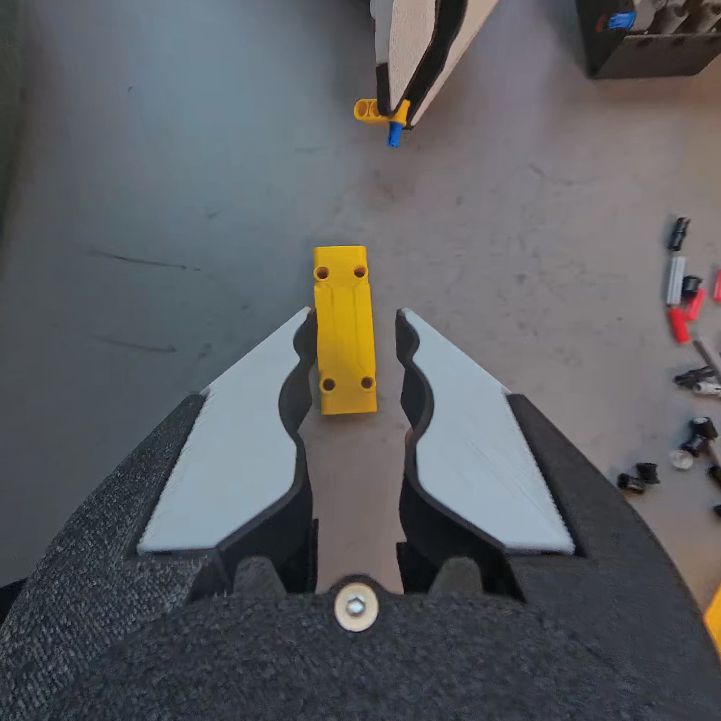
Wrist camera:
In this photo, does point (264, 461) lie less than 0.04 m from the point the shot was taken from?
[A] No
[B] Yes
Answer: A
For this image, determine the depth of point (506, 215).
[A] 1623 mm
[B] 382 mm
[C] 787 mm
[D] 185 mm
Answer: D
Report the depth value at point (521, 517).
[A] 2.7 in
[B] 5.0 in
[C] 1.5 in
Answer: A
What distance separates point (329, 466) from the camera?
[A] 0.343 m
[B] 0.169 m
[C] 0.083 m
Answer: B
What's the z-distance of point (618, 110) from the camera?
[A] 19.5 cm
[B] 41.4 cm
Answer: A
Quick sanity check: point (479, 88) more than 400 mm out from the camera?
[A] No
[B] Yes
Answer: A
